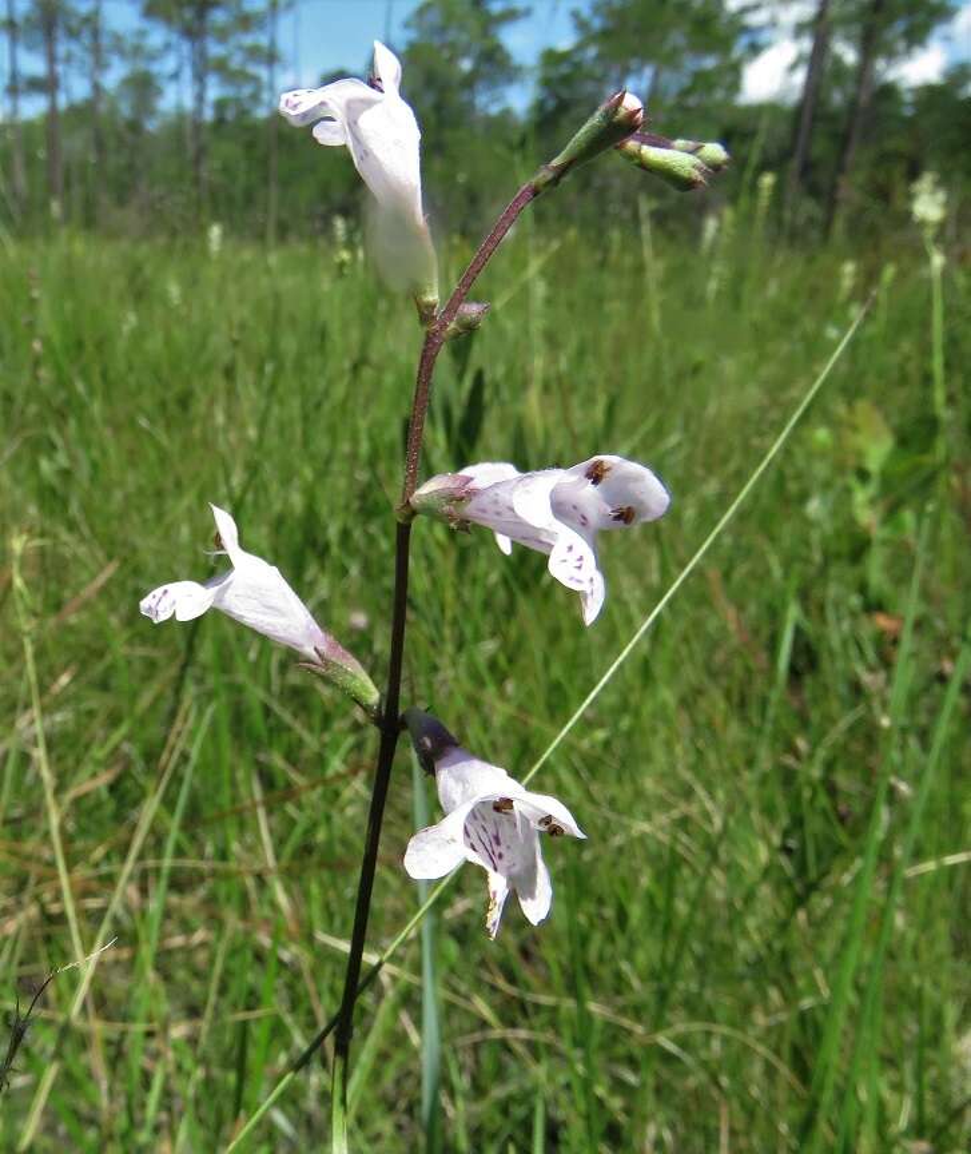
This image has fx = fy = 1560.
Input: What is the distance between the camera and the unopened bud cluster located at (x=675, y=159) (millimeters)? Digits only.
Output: 139
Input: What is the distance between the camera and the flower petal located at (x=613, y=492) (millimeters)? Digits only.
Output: 144
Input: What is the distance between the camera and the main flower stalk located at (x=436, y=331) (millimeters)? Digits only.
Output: 135
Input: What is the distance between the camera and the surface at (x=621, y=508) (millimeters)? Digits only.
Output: 146
